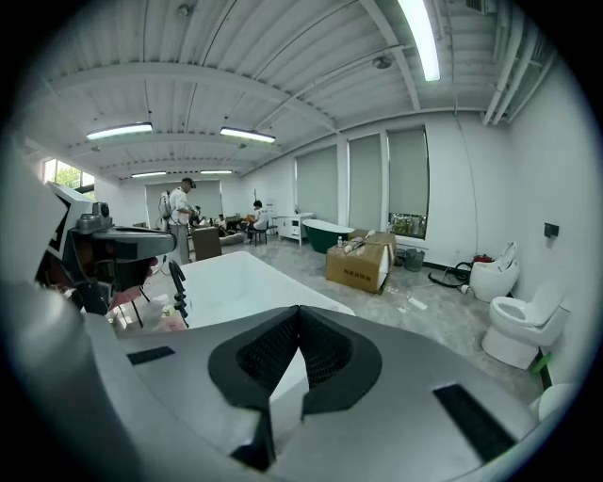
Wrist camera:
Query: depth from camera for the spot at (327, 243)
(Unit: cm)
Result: ~298.6 centimeters
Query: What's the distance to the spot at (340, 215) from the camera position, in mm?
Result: ~3329 millimeters
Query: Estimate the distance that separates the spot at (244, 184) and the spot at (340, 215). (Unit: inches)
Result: ~192.1 inches
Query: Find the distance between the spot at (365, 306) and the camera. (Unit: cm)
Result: ~145.5 centimeters
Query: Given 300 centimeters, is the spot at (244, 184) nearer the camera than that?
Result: no
